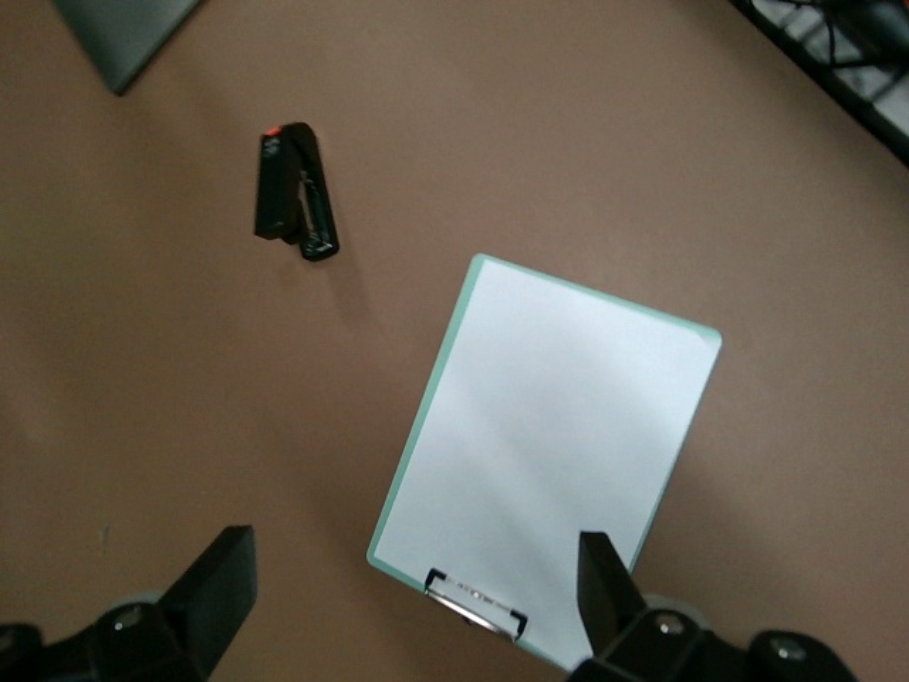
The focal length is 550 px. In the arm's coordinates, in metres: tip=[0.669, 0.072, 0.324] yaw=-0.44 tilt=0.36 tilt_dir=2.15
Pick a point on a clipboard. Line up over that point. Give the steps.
Clipboard: at (565, 387)
Spot straight below the gripper: (558, 435)
Offset right in the picture ≈ 0.007 m
Offset up in the picture ≈ 0.042 m
Picture right, in the arm's axes = (cos(yaw), sin(yaw)) = (cos(-0.44), sin(-0.44)) = (0.905, -0.426)
Picture up, in the arm's axes = (-sin(yaw), cos(yaw)) = (0.426, 0.905)
Move = offset right × picture right + offset up × picture up = 0.007 × (0.905, -0.426) + 0.042 × (0.426, 0.905) = (0.024, 0.035) m
Target = tip + move = (0.669, 0.072) + (0.024, 0.035) = (0.693, 0.107) m
Distance to move = √(0.024² + 0.035²) = 0.042 m
Lined up already (within 0.02 m)? 0.042 ≥ 0.02, so no
